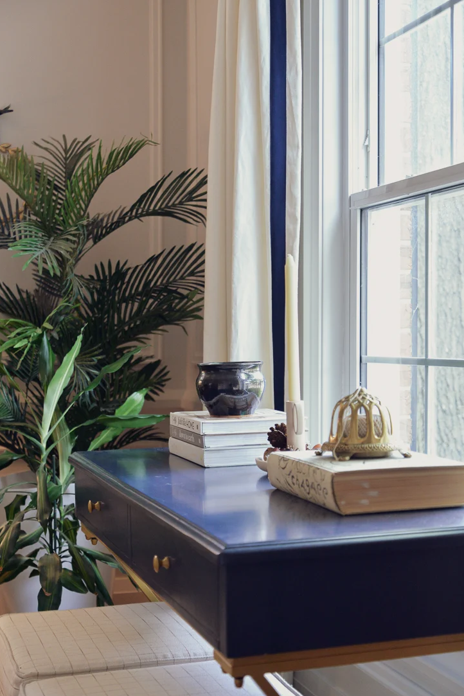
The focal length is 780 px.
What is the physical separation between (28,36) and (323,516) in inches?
124

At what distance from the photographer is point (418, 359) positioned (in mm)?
1981

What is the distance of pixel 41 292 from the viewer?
11.2 ft

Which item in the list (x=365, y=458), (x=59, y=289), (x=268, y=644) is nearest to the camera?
(x=268, y=644)

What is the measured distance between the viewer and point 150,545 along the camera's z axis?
1184 millimetres

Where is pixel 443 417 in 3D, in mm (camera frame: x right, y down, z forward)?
(514, 168, 1901)

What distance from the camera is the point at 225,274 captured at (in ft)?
8.12

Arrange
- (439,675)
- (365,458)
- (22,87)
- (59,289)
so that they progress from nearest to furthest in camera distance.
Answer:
(365,458), (439,675), (59,289), (22,87)

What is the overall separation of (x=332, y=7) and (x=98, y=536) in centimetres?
164

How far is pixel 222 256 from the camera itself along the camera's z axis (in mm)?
2467

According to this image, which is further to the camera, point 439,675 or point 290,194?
point 290,194

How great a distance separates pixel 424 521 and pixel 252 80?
65.7 inches

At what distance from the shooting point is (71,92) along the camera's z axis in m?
3.57

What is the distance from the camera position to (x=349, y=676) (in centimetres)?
214

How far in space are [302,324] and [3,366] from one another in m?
0.92

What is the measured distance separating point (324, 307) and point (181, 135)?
5.48 ft

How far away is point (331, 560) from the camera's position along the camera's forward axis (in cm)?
90

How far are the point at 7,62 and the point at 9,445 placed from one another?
1764mm

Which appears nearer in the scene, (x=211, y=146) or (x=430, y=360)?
(x=430, y=360)

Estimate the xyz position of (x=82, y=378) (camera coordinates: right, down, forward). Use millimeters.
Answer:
(-490, 101, 2568)

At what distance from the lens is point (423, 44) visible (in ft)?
6.51

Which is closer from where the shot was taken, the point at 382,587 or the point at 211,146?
the point at 382,587

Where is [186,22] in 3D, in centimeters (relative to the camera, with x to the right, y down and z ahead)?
(-21, -150, 360)
